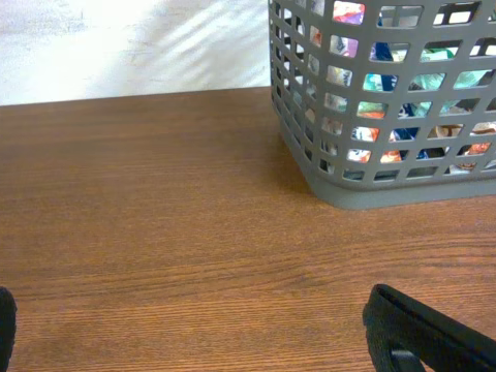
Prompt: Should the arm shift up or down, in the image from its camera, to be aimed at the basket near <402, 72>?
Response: Head up to aim at the basket near <402, 72>.

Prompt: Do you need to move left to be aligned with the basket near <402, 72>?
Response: nope

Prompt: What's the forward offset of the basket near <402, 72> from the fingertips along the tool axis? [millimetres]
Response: Still 177 mm.

